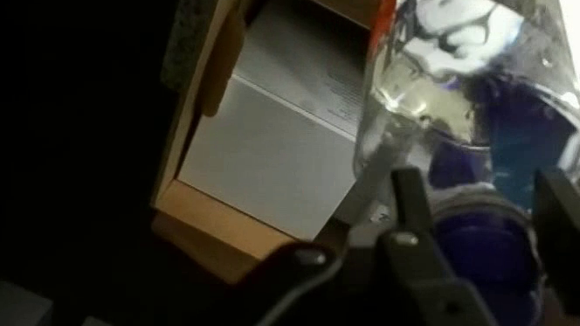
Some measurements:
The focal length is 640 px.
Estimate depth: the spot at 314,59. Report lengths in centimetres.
56.4

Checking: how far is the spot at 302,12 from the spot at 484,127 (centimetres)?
44.6

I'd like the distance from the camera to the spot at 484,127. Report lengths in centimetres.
17.3

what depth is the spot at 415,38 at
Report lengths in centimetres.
18.8

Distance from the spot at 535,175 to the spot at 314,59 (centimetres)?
41.0

